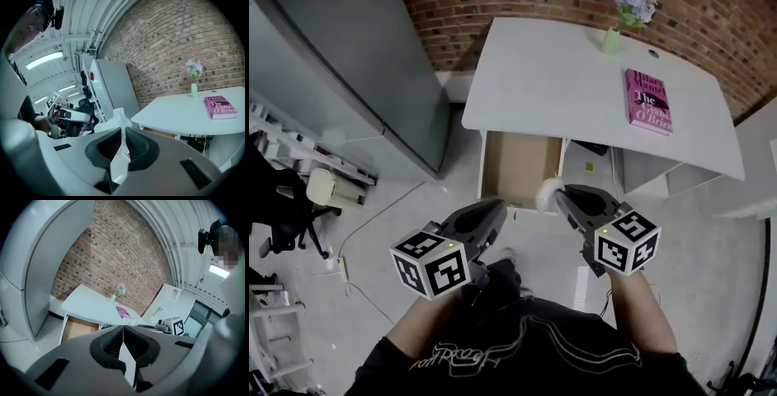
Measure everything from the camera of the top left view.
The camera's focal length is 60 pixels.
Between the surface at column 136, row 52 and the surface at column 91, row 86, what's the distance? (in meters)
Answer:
1.142 m
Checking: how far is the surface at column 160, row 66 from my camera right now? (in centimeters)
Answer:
67.0 cm
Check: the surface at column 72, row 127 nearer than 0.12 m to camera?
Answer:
nope
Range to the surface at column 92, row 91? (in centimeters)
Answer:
118.3 cm
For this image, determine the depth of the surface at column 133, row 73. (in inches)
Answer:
42.1 in
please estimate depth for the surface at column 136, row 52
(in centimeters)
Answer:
84.1 cm
